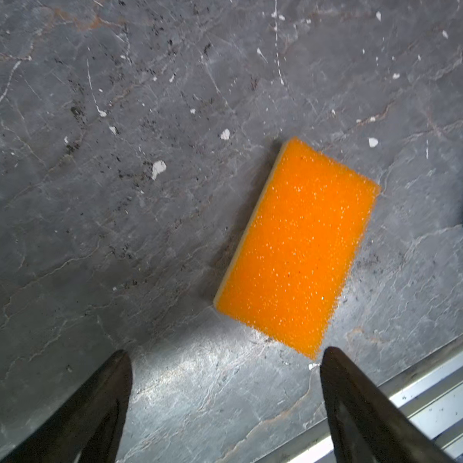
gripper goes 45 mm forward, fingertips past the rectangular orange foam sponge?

no

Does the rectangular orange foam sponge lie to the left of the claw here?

no

